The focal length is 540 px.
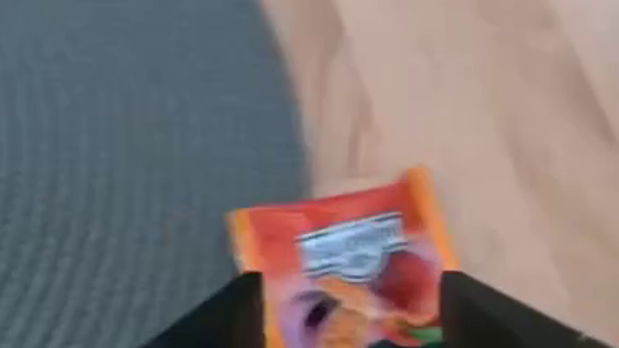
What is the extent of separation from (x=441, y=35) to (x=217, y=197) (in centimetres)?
10.8

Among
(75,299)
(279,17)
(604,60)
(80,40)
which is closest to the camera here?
(75,299)

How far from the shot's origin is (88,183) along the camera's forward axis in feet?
0.504

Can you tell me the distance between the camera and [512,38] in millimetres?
212

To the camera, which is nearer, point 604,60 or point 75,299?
point 75,299

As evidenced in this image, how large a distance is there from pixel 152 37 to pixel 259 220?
0.250 feet

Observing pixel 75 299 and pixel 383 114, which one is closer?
pixel 75 299

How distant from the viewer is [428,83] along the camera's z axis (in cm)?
19.5

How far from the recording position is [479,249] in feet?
0.563

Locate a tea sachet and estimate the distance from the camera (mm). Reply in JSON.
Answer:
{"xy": [362, 315], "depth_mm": 139}

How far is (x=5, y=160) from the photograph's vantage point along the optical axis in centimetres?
15.1

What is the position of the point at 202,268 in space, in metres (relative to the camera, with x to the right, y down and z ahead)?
(-0.030, 0.027, 0.150)

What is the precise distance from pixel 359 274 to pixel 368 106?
0.065 meters

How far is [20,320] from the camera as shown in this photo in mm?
135

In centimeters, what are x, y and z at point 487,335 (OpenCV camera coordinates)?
(2.7, 2.5, 8.0)

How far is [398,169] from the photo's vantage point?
0.583 feet

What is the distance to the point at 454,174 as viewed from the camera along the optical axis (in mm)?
181

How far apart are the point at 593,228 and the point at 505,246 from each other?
3.6 centimetres
